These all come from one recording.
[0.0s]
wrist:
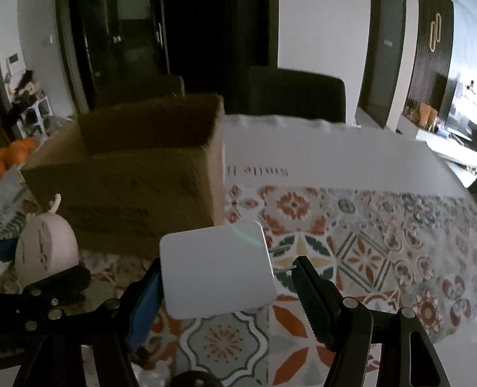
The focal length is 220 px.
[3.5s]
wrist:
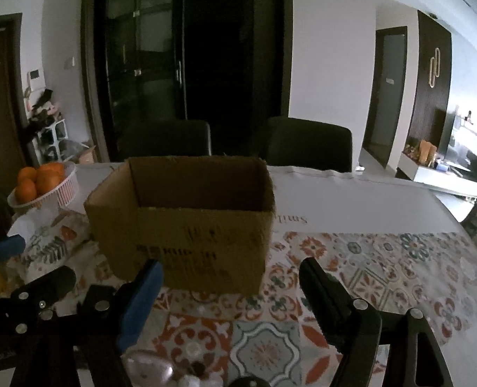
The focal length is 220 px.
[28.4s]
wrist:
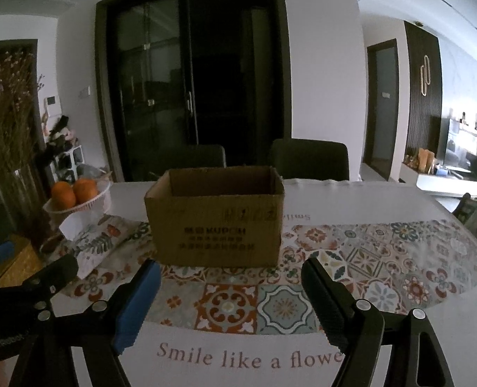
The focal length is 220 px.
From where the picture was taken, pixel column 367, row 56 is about 2.56m away.
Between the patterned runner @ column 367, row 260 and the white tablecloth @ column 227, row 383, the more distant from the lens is the patterned runner.
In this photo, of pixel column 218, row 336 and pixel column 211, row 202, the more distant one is pixel column 211, row 202.
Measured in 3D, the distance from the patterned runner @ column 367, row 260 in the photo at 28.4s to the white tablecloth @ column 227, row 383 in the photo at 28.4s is 0.35m.
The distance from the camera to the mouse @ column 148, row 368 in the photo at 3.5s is 0.16m.
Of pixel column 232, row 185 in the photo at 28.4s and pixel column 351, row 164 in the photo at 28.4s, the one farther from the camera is pixel column 351, row 164 in the photo at 28.4s.
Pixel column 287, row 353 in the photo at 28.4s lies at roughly 0.23m from the camera.
